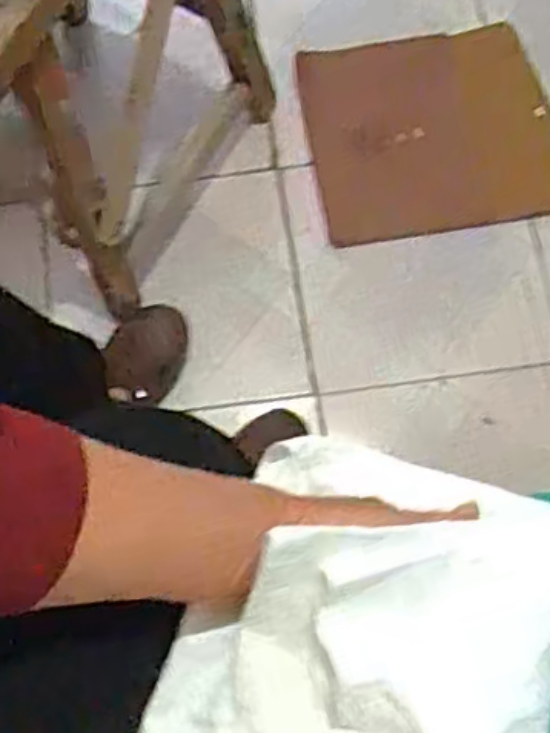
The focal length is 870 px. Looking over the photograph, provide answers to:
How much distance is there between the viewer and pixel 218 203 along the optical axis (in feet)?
3.690

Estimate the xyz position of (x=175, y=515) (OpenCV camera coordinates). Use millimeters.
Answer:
(-44, 66, 381)

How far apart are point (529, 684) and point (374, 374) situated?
0.653 meters

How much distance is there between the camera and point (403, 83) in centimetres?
119.9

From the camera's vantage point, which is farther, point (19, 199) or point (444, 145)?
point (444, 145)

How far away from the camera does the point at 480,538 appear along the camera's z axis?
1.415ft

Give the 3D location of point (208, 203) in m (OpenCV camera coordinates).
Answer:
(-0.086, -0.205, 1.122)

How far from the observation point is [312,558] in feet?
1.302

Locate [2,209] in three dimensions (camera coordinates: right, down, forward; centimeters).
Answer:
(-32.5, -18.5, 104.4)

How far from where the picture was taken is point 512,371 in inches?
41.64

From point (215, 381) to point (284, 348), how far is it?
97mm

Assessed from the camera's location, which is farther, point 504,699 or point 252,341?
point 252,341

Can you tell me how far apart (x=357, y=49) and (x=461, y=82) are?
15.1 centimetres

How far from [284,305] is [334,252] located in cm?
9.5

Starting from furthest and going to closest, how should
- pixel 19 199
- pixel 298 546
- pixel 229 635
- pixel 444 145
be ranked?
pixel 444 145 → pixel 19 199 → pixel 229 635 → pixel 298 546

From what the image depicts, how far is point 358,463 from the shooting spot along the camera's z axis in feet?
1.710

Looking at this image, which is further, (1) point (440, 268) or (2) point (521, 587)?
(1) point (440, 268)

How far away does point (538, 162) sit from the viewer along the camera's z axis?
1.137 m

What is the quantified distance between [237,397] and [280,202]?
0.883 ft

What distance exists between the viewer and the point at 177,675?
0.430 m

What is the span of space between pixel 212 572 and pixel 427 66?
0.980m

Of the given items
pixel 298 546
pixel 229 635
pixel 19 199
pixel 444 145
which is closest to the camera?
pixel 298 546

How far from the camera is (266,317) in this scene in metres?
1.079
